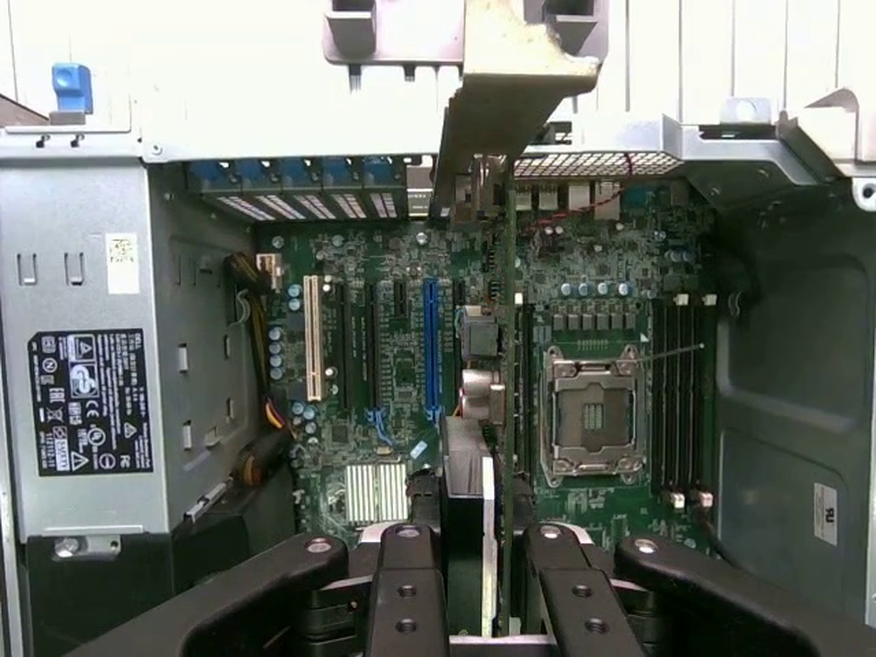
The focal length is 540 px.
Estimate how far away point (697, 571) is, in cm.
9.6
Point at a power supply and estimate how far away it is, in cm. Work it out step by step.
Location: (91, 397)
Edge pixels: (119, 160), (137, 532)
Size in the image = √((137 - 119)² + (532 - 160)²) = 372 px
Actual size ≈ 16.3 cm
Distance from the camera = focal length × actual size / size in the image = 540 × 16.3 / 372 = 23.7 cm
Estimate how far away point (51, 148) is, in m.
0.226
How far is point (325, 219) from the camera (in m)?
0.362
